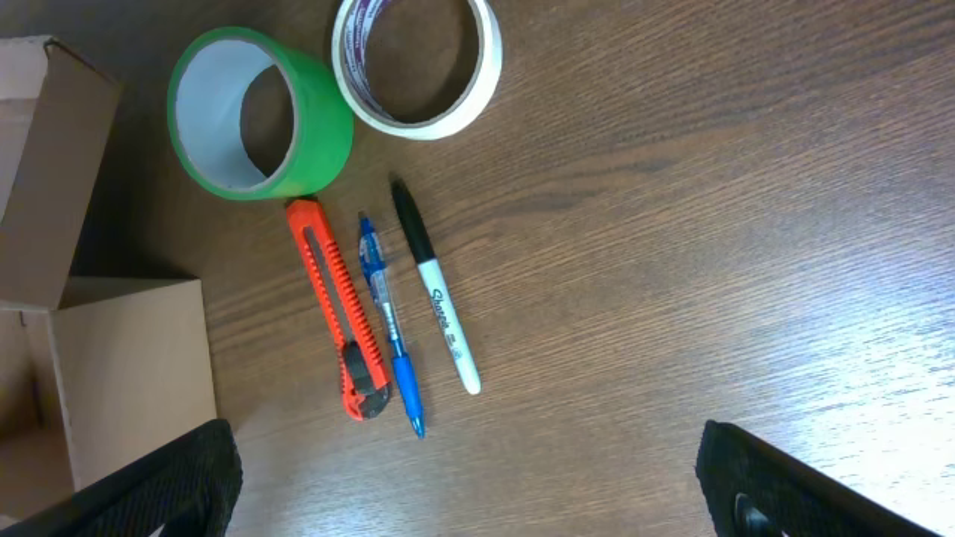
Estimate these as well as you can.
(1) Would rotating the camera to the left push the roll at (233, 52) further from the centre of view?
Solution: no
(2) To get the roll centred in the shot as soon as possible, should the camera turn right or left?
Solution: left
